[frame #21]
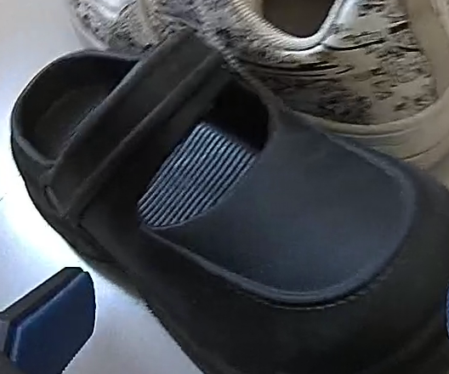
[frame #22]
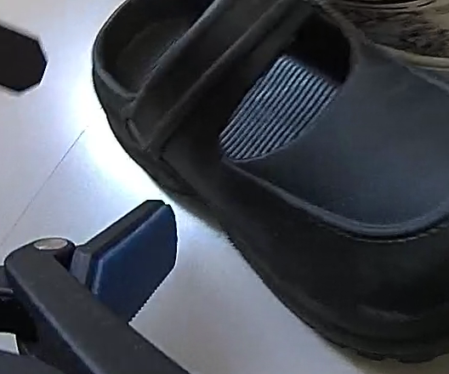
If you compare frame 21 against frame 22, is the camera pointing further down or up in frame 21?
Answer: Up.
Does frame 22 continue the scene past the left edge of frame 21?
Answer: Yes.
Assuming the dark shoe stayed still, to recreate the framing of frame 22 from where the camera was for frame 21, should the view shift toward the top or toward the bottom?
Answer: Toward the bottom.
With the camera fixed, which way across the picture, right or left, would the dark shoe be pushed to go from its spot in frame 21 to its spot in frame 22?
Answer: Right.
